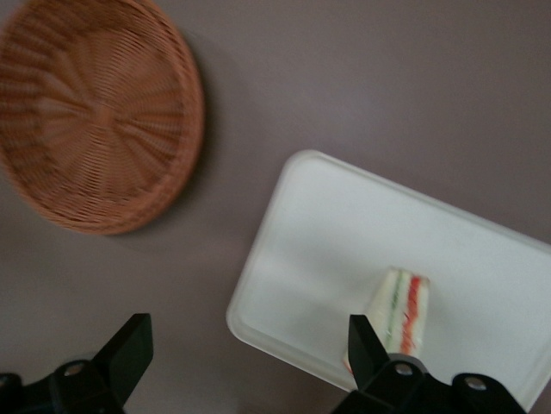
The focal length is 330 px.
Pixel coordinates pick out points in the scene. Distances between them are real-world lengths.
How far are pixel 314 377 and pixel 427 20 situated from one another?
0.453 m

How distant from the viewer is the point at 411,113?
38.0 cm

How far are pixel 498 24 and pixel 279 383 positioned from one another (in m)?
0.502

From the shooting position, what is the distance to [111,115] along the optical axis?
0.430 meters

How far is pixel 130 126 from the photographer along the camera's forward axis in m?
0.427

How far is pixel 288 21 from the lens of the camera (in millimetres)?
390

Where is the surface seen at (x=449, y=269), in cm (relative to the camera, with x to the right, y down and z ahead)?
(20.5, 6.9, 39.6)

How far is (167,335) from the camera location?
1.555 feet

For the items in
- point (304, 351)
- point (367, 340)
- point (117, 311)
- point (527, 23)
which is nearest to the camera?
point (367, 340)

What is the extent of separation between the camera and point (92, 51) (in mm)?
424

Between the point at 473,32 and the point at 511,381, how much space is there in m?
0.406

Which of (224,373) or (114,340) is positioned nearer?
(114,340)

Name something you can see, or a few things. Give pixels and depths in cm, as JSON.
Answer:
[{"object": "tray", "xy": [345, 225], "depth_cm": 41.0}, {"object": "sandwich", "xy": [399, 309], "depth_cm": 39.8}, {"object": "basket", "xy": [95, 113], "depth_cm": 43.4}]

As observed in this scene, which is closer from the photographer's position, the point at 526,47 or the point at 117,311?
the point at 526,47

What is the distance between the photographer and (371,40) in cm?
37.8

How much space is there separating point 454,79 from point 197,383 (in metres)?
0.512

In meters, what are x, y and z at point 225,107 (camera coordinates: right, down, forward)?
(-0.066, -0.129, 0.415)

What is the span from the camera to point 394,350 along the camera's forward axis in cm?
38.8
